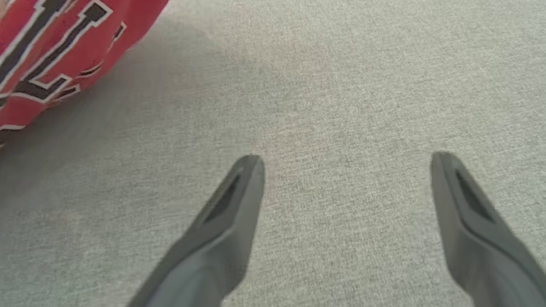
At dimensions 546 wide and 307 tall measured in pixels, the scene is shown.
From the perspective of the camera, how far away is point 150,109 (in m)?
0.269

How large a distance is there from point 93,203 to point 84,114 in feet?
0.244

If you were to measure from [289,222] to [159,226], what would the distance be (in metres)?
0.062

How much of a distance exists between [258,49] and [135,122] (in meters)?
0.099

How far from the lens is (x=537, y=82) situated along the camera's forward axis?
23.5 cm

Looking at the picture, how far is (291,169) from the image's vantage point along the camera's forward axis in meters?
0.219

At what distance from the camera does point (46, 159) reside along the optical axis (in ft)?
0.825

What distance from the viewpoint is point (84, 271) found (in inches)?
7.88

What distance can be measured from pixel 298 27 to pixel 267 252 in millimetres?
192

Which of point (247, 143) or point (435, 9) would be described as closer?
point (247, 143)

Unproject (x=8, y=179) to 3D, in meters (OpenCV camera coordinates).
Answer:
(-0.142, 0.014, 0.246)

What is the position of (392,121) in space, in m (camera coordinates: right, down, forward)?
(0.067, -0.018, 0.230)

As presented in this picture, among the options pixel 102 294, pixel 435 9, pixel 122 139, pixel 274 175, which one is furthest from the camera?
pixel 435 9

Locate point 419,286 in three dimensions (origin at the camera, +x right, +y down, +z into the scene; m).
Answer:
(0.060, 0.055, 0.169)

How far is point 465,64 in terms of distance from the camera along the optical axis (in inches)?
10.08

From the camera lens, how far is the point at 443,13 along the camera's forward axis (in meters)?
0.307

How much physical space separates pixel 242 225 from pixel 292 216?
0.112 metres

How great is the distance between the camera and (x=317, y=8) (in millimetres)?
337

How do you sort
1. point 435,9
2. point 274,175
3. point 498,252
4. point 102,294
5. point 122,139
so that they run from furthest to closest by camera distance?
point 435,9 → point 122,139 → point 274,175 → point 102,294 → point 498,252

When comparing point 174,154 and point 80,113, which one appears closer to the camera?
point 174,154

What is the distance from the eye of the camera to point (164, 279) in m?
0.075

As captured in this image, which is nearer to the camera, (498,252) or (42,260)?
(498,252)

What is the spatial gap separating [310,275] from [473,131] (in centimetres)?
11.8
